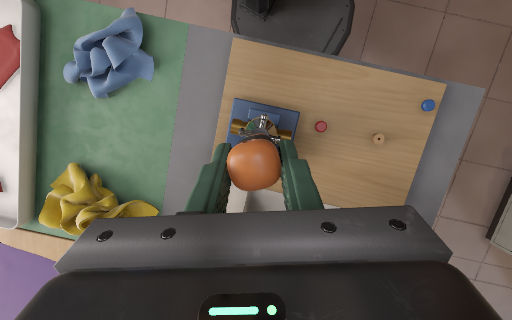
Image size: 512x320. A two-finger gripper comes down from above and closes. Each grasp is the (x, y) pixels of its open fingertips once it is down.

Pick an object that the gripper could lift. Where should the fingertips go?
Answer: [[425, 91], [430, 118]]

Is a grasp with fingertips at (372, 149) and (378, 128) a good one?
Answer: Yes

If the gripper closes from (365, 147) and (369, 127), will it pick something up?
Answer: No

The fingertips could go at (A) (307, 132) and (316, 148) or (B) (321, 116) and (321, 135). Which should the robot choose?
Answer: B

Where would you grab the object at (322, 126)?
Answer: [[315, 116], [326, 135]]

